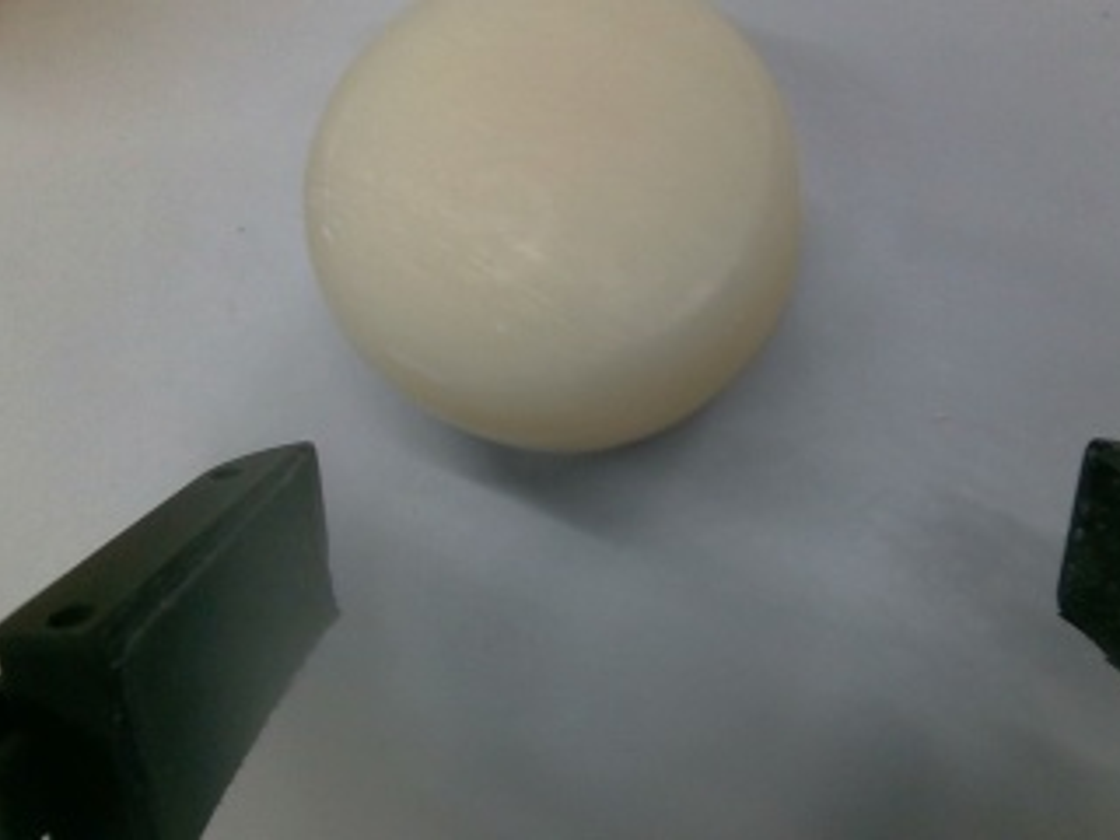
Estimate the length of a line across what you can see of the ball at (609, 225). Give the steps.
Physical size ~ 6.4 cm
Edge pixels: (309, 225), (799, 225)
Size in pixels = 799 - 309 = 490 px
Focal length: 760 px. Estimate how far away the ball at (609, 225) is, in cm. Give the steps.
Distance = focal length * physical size / size in pixels = 760 * 6.4 / 490 = 9.9 cm
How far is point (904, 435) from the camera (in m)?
0.12
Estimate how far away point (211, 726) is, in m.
0.07
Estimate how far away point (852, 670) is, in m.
0.12
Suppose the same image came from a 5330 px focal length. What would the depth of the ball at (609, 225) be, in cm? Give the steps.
Distance = focal length * physical size / size in pixels = 5330 * 6.4 / 490 = 69.6 cm
